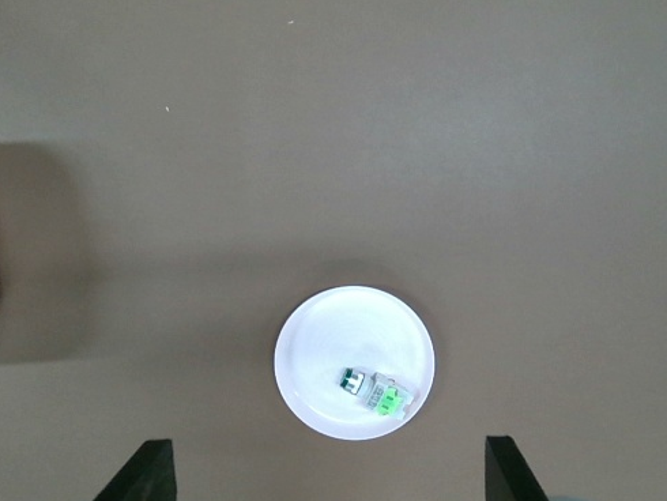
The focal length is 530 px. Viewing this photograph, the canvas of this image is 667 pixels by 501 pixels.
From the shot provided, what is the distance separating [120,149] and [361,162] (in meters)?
0.27

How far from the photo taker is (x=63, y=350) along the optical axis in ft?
2.11

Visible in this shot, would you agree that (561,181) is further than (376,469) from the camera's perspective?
No

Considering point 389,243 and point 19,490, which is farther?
point 19,490

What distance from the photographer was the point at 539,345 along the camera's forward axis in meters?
0.60

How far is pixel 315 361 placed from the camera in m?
0.61

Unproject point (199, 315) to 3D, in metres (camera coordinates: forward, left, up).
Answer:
(0.625, 0.156, -0.076)

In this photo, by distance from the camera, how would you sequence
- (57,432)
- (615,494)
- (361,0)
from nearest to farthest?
(361,0)
(615,494)
(57,432)

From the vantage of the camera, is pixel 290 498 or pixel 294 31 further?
pixel 290 498

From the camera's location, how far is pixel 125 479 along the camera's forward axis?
0.13 m

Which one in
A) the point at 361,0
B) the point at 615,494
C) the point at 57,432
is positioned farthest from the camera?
the point at 57,432

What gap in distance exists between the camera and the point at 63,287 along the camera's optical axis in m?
0.63

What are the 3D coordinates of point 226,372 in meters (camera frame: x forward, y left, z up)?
(0.631, 0.126, -0.145)

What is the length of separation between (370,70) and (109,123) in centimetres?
29.7

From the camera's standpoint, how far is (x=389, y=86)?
0.57 meters

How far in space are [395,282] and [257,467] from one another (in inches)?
11.16

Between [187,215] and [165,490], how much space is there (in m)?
0.49

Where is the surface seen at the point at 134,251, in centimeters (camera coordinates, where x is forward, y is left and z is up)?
(62.1, 22.9, -0.1)

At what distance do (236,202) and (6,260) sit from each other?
0.925 ft

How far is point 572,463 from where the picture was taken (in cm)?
61.3

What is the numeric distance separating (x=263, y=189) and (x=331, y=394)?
0.815 ft

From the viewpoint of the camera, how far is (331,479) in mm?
639

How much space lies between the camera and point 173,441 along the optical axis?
0.65 metres
